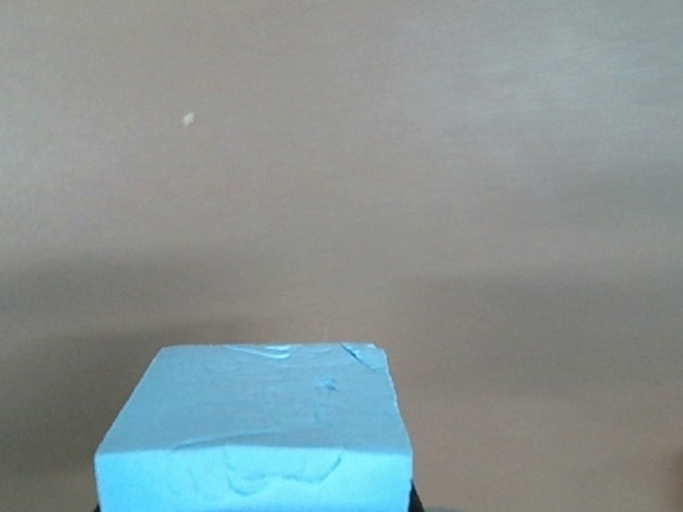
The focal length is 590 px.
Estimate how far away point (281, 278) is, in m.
0.332
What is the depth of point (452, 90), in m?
0.318
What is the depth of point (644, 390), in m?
0.340
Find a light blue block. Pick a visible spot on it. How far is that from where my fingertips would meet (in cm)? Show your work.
Where the fingertips would meet: at (266, 474), depth ≈ 16.4 cm
Light blue block: at (256, 464), depth ≈ 11.2 cm
Forward = object depth - fingertip depth = 11.2 - 16.4 = -5.2 cm
Right of the fingertips ≈ 0.2 cm
Down from the fingertips ≈ -2.1 cm
Total distance = √(forward² + right² + down²) = √((-5.2)² + 0.2² + (-2.1)²) = 5.6 cm
